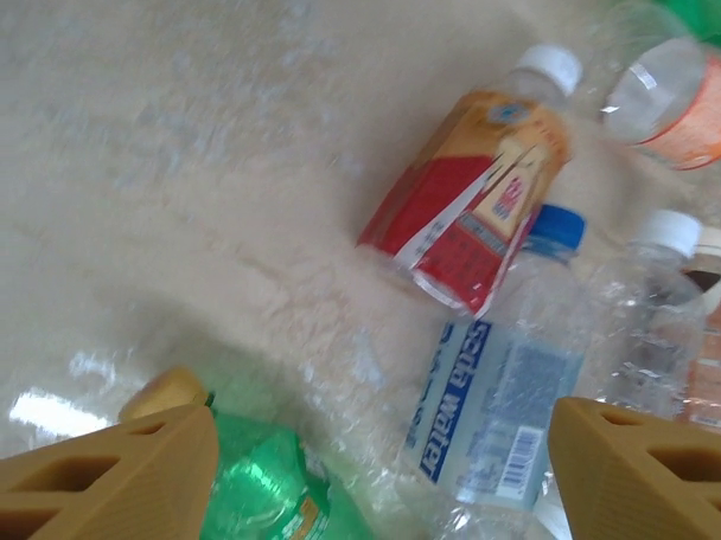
### Which would be the incorrect pick if the instruction was 'take the one on the left in this view', the cap at pixel (557,63) or the green bottle at pixel (715,1)?
the green bottle

### Tapping the cap at pixel (557,63) on its right edge sends it which way, toward the centre or away from the centre of the image?
toward the centre

### Splitting the image down the middle, would the right piece hold less or more of the green bottle at pixel (715,1) than the left piece?
more

